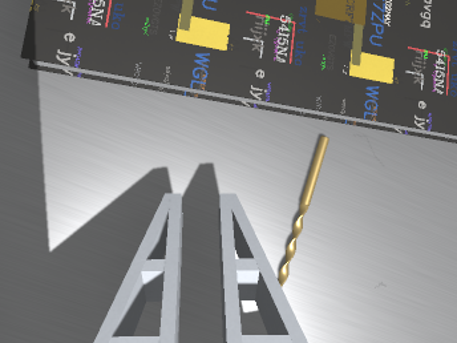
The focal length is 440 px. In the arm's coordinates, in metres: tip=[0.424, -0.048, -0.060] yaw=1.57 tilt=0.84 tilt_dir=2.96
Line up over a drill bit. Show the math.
Drill bit: at (303, 206)
Spot straight below the gripper: (191, 204)
Gap right in the picture ≈ 0.041 m
Gap up in the picture ≈ -0.002 m
Picture right, in the arm's axes = (cos(yaw), sin(yaw)) = (cos(1.57), sin(1.57)) = (0.001, 1.000)
Picture up, in the arm's axes = (-sin(yaw), cos(yaw)) = (-1.000, 0.001)
Move = gap right × picture right + gap up × picture up = 0.041 × (0.001, 1.000) + (-0.002) × (-1.000, 0.001) = (0.002, 0.041) m
Target = tip + move = (0.424, -0.048) + (0.002, 0.041) = (0.426, -0.007) m
Length of the move = √(0.002² + 0.041²) = 0.041 m
Lined up before the move (within 0.02 m)? 0.041 ≥ 0.02, so no
